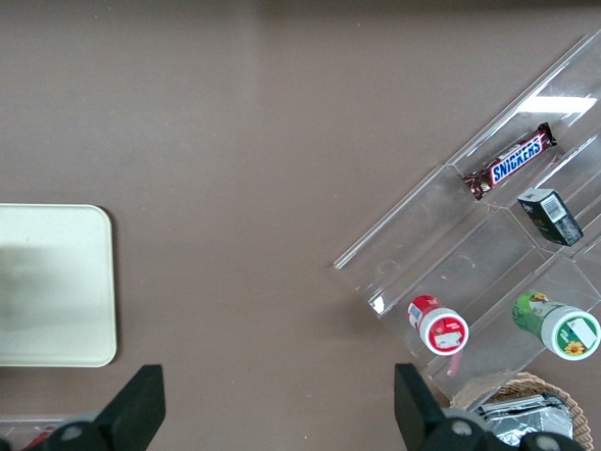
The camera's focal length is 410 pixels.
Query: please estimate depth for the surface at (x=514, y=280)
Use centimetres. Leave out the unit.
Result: 61
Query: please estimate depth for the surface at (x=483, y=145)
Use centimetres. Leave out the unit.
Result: 59
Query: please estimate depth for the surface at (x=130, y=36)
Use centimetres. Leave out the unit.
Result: 59
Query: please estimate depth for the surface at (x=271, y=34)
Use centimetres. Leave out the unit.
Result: 59
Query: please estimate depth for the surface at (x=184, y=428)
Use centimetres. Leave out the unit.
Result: 66
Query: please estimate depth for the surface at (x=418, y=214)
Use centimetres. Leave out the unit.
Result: 61
